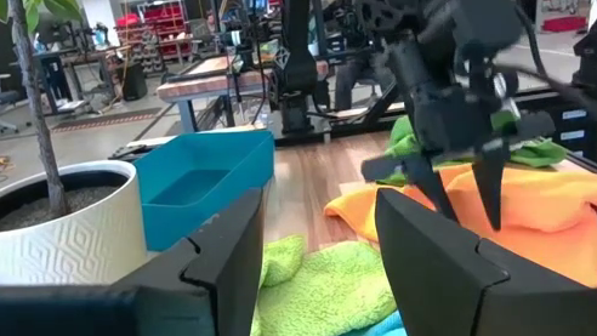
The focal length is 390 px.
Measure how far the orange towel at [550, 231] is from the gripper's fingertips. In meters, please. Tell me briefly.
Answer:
0.340 m.
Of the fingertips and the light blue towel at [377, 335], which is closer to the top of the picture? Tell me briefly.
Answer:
The fingertips are closer to the top edge than the light blue towel at [377, 335].
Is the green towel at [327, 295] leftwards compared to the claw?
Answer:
No.
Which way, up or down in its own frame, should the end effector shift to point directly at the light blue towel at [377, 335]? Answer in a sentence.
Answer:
Move the gripper down.
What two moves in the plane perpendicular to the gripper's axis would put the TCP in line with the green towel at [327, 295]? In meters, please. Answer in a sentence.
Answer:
To line the gripper up with the green towel at [327, 295] in its own frame, it should move 0.020 m to the right and 0.184 m down.
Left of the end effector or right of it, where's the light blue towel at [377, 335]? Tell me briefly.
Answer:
Confirmed: right.
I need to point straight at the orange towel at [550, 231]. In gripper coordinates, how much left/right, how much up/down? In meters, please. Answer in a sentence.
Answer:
It's 0.226 m to the right and 0.144 m down.
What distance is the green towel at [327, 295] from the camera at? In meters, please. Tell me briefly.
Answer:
0.335 m from the camera.
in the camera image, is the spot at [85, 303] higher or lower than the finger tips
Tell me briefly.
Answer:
In the camera image, the spot at [85, 303] appears lower than the finger tips.
